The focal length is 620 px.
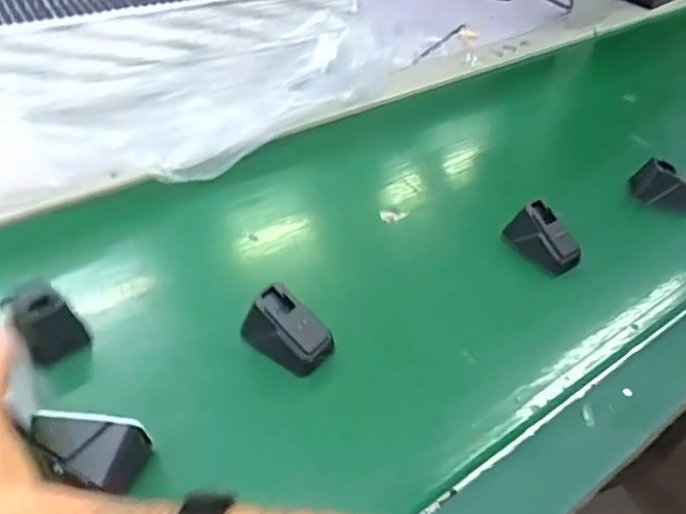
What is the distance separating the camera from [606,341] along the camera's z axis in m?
0.516

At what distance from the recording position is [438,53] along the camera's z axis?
2.790 ft

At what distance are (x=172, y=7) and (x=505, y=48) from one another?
0.487m

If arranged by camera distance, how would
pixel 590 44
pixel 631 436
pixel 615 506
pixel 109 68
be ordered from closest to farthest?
pixel 631 436 → pixel 109 68 → pixel 590 44 → pixel 615 506

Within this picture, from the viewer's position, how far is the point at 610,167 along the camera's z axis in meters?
1.032

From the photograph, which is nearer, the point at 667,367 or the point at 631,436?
the point at 631,436

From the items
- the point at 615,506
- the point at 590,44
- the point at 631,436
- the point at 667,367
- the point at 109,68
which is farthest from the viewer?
the point at 615,506

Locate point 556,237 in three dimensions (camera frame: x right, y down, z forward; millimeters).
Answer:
(194, -18, 562)

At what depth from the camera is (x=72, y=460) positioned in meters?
0.370

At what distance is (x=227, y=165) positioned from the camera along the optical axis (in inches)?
24.42

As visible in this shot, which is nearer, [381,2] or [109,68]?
[109,68]

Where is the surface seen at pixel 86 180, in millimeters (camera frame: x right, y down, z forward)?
(-239, -71, 581)

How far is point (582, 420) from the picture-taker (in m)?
0.450

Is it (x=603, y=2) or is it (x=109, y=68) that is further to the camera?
(x=603, y=2)

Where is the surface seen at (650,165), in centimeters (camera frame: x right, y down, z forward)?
(32.8, -9.8, 66.1)

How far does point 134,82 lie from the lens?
0.648 m

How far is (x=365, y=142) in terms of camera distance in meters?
1.189

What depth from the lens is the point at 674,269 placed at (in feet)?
3.201

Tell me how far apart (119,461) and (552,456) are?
0.948 feet

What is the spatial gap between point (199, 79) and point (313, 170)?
490mm

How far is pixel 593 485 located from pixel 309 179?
2.790 feet

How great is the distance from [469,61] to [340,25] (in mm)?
247

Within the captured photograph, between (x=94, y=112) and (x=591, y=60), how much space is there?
789mm
